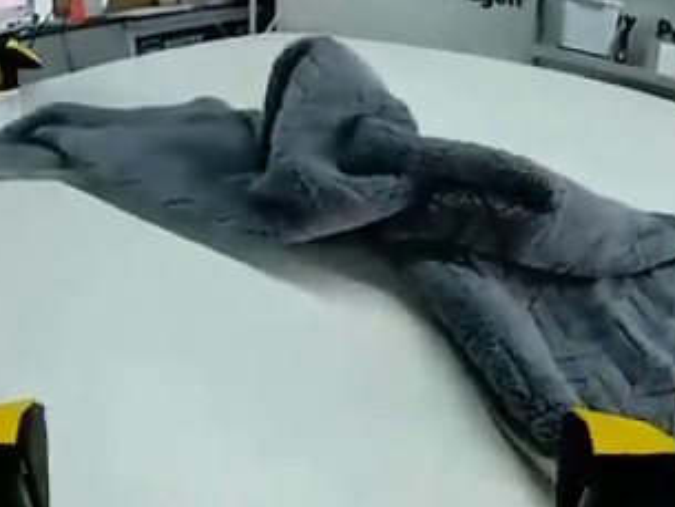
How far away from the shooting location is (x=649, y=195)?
0.377 metres

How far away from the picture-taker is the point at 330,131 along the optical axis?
0.270 meters

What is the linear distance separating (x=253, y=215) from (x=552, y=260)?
175 mm

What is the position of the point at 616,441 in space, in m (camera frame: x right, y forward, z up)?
(0.060, 0.082, -0.042)

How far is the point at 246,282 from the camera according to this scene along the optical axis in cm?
25.9

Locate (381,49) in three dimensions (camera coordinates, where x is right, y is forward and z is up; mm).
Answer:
(109, 1008, 469)

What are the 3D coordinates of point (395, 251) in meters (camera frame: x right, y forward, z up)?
(0.033, 0.266, 0.001)

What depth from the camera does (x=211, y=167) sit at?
0.344 meters

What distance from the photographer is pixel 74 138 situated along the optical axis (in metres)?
0.363

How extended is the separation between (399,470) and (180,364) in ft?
0.354

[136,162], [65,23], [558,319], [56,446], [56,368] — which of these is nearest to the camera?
[56,446]

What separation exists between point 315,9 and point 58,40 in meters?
1.579

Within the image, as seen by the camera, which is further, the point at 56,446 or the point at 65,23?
the point at 65,23

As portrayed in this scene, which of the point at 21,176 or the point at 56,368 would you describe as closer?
the point at 56,368

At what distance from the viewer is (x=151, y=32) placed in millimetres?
2133

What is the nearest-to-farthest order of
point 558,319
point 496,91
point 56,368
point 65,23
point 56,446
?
point 56,446, point 56,368, point 558,319, point 496,91, point 65,23

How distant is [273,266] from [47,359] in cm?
13.8

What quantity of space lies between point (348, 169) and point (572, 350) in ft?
0.516

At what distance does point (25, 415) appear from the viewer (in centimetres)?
8.7

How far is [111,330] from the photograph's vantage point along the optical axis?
216 mm

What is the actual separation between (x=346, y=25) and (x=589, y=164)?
2.532 meters

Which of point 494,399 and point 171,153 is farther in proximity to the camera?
point 171,153

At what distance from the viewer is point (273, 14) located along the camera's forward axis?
8.665ft
